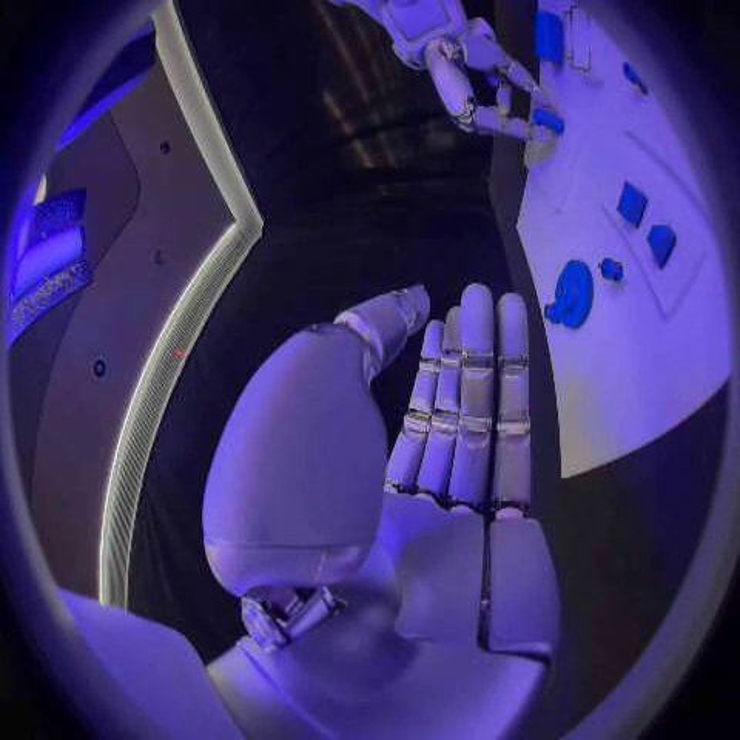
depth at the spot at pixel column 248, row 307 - 1086mm.
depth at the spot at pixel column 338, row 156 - 1158mm.
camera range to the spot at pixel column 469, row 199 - 958mm.
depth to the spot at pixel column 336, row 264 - 1044mm.
